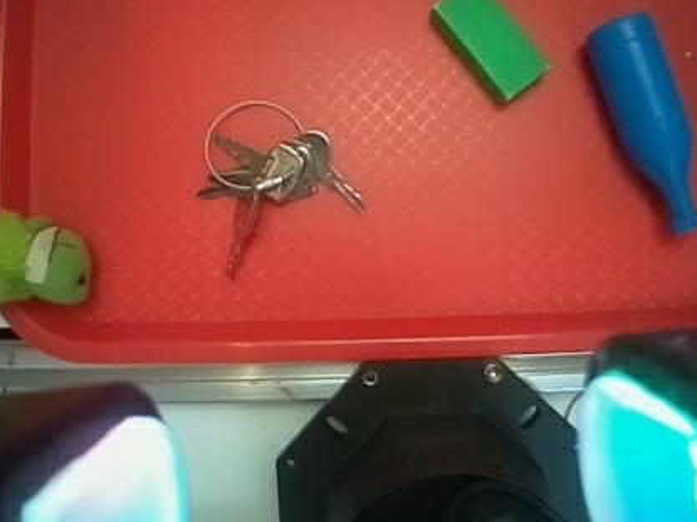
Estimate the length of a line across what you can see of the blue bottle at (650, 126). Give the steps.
Actual span ≈ 3.6 cm
Opposite edges: (618, 139), (686, 113)
Span in pixels = √((686 - 618)² + (139 - 113)²) = 73 px
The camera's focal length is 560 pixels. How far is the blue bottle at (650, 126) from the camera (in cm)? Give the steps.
Depth = focal length × actual span / span in pixels = 560 × 3.6 / 73 = 27.6 cm
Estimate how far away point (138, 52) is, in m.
0.309
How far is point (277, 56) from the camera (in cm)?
31.0
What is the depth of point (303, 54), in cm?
31.0
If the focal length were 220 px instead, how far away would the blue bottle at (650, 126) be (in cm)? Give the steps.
Depth = focal length × actual span / span in pixels = 220 × 3.6 / 73 = 10.8 cm
